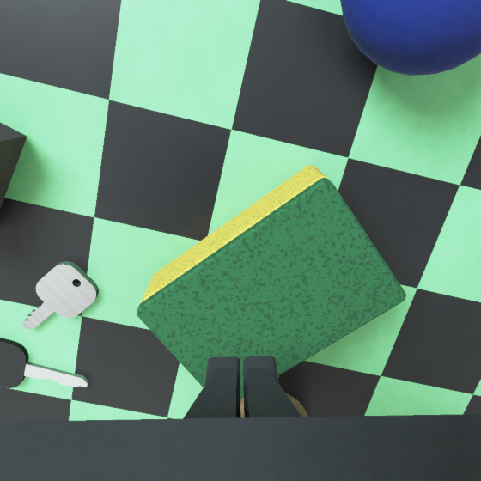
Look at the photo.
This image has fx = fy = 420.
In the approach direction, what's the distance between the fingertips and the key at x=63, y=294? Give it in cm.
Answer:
The key at x=63, y=294 is 7.4 centimetres ahead.
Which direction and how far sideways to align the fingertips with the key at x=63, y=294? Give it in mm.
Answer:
Looks like 84 millimetres to the left.
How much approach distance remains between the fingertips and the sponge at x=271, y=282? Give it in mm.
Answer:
40 millimetres in the pointing direction.
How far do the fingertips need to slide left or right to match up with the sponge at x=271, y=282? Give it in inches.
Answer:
About 0.5 inches to the right, I think.
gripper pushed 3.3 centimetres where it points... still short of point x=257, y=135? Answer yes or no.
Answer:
yes
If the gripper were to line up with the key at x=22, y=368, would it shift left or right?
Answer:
I'm going with left.
